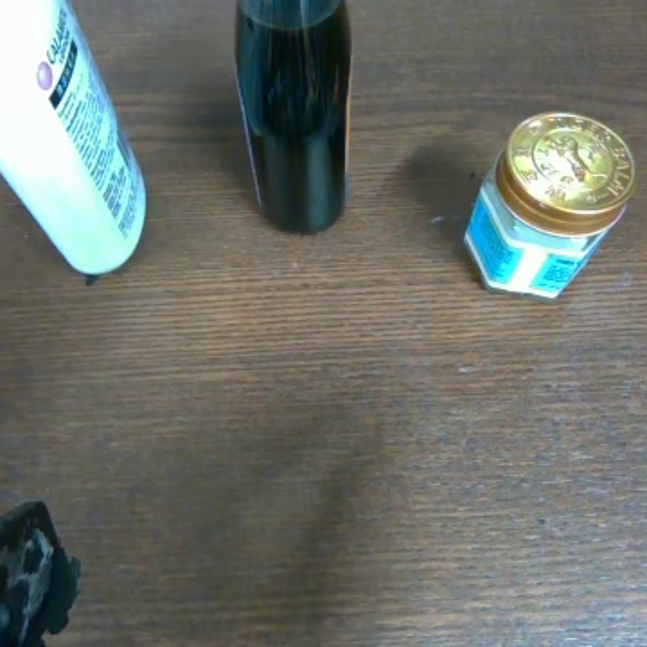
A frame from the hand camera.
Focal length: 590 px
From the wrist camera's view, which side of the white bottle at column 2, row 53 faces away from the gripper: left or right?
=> Left
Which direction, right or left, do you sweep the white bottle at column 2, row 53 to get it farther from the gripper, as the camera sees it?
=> Left
